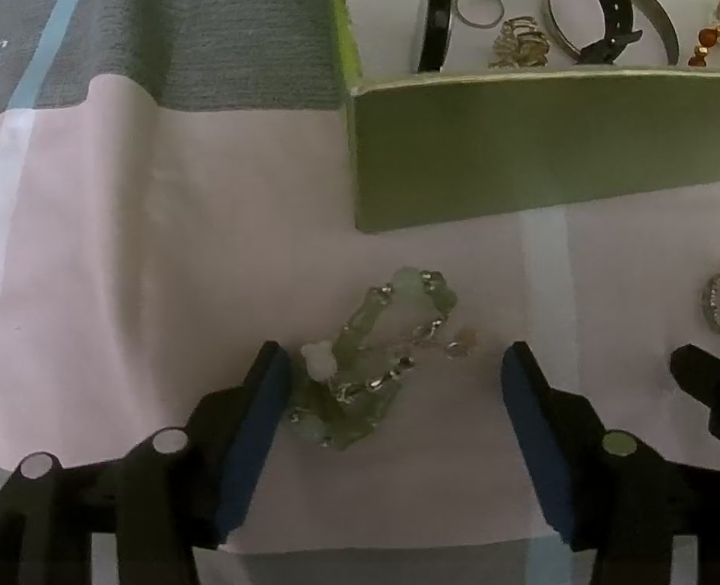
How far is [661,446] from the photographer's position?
0.389ft

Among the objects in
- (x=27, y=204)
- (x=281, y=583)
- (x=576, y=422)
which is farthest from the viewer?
(x=27, y=204)

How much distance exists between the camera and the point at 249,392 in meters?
0.099

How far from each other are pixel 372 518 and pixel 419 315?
0.057 meters

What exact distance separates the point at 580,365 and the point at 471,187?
6.1 cm

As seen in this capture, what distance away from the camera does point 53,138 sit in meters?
0.138

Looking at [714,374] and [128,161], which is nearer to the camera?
[714,374]

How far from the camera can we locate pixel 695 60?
130 mm

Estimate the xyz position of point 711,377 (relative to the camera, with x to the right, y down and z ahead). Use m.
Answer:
(0.095, 0.027, 0.103)

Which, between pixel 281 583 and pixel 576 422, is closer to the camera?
pixel 576 422

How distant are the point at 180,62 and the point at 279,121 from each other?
4.6 cm

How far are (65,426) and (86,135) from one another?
0.294ft

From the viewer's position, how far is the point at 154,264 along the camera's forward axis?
0.400 feet

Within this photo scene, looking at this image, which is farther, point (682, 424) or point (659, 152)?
point (682, 424)

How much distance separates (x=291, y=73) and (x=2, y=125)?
120mm

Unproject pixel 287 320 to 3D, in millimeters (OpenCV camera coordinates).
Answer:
(-19, 8, 127)

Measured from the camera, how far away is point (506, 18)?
0.144 m

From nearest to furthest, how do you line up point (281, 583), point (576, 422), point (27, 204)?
point (576, 422) → point (281, 583) → point (27, 204)

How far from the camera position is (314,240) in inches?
5.15

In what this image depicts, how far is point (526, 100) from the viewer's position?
0.070 meters

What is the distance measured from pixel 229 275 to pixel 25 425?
87 millimetres

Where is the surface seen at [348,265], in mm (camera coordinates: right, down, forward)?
(-3, -7, 130)

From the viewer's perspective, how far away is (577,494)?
7.0cm
